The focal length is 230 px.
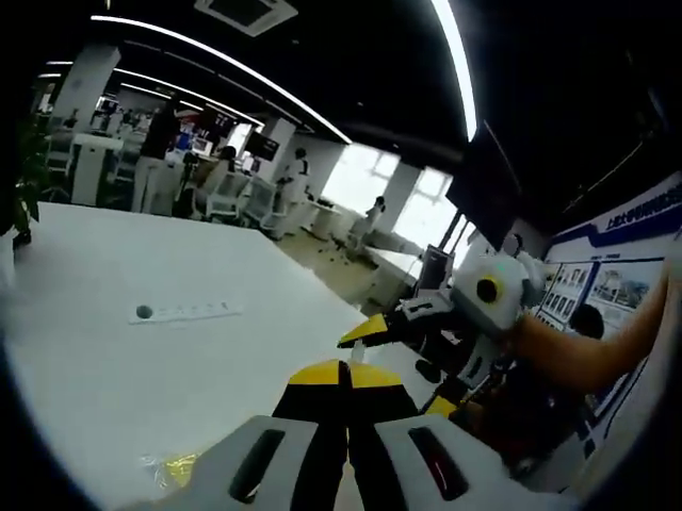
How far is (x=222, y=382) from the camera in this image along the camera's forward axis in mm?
306

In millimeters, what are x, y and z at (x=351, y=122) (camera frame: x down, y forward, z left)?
(-2937, 4376, -131)

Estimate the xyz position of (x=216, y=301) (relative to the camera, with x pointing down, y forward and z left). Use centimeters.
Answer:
(11.8, 49.9, 32.7)

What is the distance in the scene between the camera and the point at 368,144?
17.181 ft

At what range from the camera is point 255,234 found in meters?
1.11

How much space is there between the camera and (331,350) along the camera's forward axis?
55.4 centimetres

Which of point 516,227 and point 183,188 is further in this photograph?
point 516,227

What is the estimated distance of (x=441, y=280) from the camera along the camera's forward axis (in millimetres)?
1001

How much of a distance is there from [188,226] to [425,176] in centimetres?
499.1

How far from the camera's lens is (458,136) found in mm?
3111

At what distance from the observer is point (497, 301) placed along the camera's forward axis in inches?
6.33

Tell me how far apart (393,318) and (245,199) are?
10.319 feet

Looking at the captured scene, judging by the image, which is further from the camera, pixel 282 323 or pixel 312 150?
pixel 312 150

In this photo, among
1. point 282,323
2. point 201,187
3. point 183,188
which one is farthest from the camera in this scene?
point 183,188

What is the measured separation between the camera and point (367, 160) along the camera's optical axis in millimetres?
5288

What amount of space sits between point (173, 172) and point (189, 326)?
2798 mm

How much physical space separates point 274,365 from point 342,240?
4.54 metres

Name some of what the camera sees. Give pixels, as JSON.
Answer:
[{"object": "crumpled yellow wrapper", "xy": [176, 466]}, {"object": "round cable port", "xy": [144, 312]}]
